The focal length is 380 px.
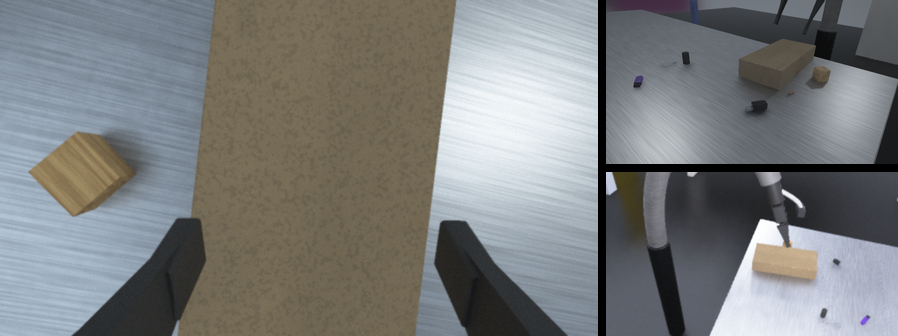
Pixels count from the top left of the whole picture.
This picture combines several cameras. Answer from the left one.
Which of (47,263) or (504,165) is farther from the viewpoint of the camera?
(504,165)

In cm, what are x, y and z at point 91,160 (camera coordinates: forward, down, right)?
(17.8, -0.3, -9.7)

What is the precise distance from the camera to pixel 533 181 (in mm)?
242

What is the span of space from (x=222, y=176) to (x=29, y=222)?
11.6cm

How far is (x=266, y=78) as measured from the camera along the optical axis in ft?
0.559

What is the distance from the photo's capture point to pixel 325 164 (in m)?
0.176

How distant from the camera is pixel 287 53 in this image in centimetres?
17.1

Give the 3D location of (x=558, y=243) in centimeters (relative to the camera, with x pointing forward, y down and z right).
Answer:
(24.7, 4.9, 16.8)

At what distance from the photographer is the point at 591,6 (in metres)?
0.244

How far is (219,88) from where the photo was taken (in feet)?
0.550

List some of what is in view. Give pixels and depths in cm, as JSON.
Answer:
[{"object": "box", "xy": [318, 165], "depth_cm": 17.5}, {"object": "cube", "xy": [82, 173], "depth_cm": 17.8}]

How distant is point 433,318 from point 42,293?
8.82 inches

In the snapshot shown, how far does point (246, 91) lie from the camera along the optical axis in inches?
6.67

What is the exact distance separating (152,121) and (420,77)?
142 millimetres

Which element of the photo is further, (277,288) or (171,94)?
(171,94)

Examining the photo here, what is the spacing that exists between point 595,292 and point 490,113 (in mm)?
140

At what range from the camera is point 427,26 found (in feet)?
0.591

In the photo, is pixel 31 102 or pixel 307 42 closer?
pixel 307 42
